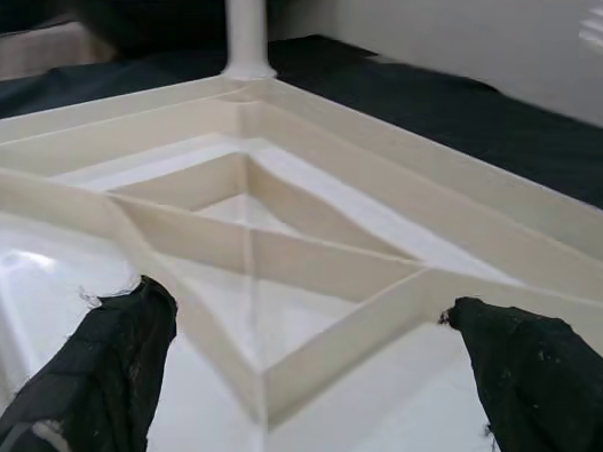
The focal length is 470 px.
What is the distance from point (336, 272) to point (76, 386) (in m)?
0.188

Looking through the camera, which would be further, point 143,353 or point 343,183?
point 343,183

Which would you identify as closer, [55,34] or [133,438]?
[133,438]

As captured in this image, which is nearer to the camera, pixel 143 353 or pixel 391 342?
pixel 143 353

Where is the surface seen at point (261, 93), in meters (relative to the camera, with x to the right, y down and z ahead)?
(-0.038, -0.123, 0.436)

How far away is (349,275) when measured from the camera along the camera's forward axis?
24.1 cm

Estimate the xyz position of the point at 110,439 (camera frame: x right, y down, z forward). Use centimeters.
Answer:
(-2.8, 3.2, 6.6)

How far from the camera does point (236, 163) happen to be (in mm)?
348

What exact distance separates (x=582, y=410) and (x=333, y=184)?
0.283m

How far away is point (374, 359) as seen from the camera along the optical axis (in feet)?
0.679

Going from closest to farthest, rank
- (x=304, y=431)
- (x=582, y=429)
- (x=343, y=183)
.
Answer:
1. (x=582, y=429)
2. (x=304, y=431)
3. (x=343, y=183)

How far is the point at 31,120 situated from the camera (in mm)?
329

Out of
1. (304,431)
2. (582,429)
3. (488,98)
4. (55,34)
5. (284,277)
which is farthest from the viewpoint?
(55,34)

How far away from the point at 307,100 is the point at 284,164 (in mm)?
89

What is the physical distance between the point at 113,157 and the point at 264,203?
0.125 meters

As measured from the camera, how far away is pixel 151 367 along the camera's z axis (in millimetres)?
82

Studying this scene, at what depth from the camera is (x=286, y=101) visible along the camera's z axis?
435mm

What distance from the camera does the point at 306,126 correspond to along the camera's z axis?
1.313 feet

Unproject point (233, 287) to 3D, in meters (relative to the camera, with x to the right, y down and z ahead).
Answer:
(-0.037, 0.034, 0.249)

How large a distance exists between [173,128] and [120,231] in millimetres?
144

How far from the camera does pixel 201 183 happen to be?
0.329m

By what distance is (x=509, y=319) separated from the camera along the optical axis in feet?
0.276

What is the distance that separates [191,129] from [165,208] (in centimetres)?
15.1
